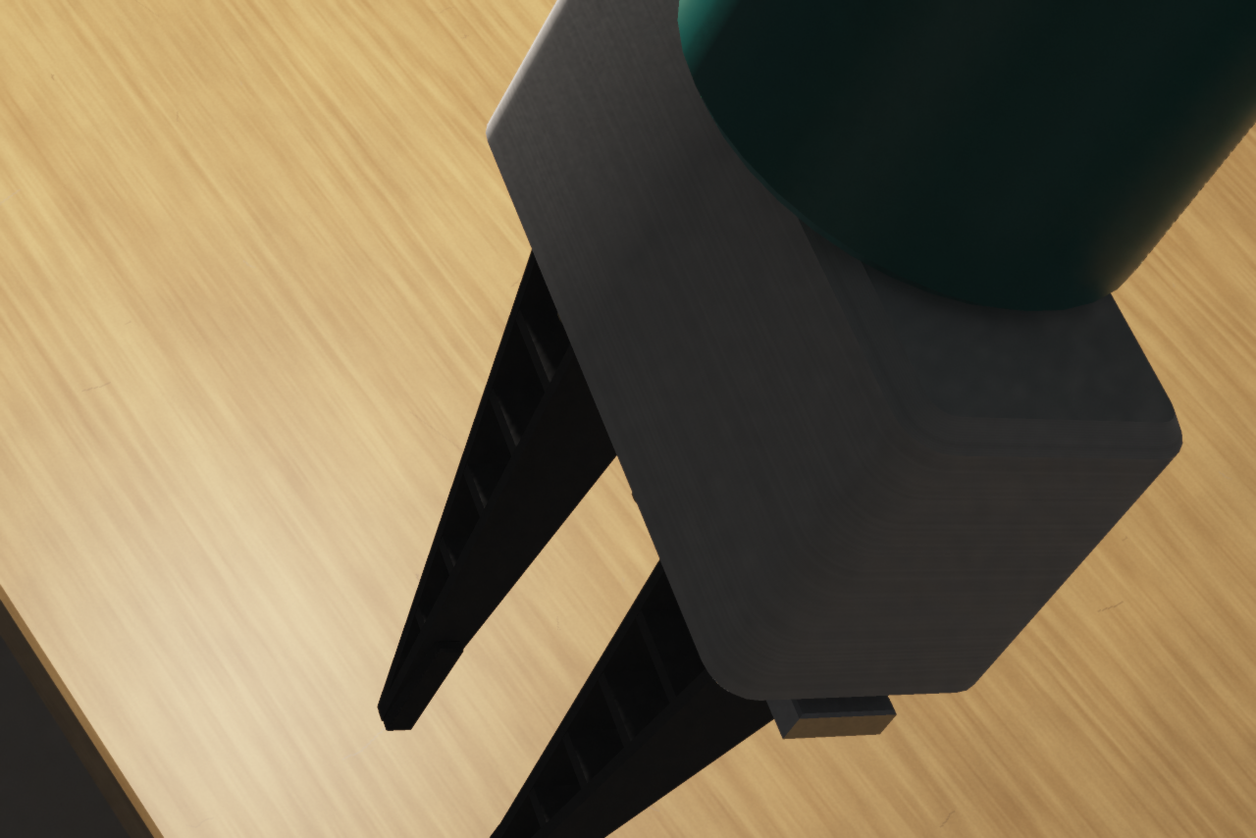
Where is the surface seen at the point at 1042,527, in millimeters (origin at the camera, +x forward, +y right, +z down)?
(371, 54, 14)

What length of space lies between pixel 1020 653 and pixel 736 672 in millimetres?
511

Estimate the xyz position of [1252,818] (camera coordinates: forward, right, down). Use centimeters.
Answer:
(85.4, 18.8, 12.0)

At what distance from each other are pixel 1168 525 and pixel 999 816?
125mm

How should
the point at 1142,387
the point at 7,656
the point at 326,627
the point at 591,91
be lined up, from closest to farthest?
the point at 1142,387, the point at 591,91, the point at 326,627, the point at 7,656

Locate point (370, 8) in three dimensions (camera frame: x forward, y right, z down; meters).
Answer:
(0.997, -0.091, -0.144)

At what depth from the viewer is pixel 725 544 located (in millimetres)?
379

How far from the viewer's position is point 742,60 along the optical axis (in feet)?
1.168

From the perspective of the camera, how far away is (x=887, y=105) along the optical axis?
1.126 feet

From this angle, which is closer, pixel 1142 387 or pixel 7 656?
pixel 1142 387

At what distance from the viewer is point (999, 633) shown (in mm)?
391

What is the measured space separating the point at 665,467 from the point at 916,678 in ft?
0.150

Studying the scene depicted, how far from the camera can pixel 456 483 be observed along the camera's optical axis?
0.476 m

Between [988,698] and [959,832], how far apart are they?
4.8cm

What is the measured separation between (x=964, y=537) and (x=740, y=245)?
4.9 centimetres

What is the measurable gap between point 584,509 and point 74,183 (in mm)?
206

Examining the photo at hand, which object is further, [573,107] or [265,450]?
[265,450]

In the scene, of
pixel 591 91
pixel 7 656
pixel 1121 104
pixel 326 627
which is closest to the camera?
pixel 1121 104

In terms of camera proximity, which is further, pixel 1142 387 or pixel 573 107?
pixel 573 107

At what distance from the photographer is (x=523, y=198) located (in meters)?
0.426

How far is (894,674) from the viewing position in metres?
0.390

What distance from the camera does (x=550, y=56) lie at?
1.379 feet

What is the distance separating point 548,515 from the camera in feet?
1.546
